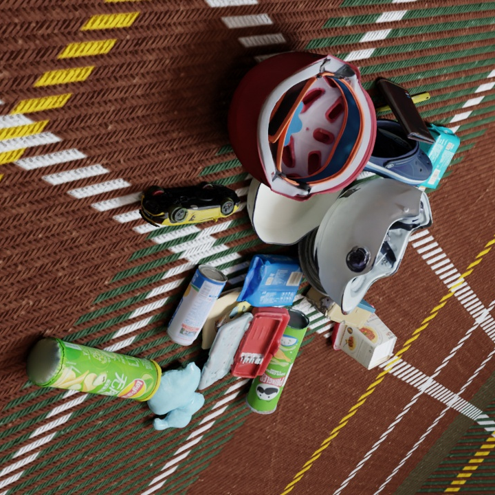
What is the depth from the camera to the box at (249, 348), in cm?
121.2
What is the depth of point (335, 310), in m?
1.339
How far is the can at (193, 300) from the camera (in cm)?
106.9
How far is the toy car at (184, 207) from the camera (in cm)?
92.6
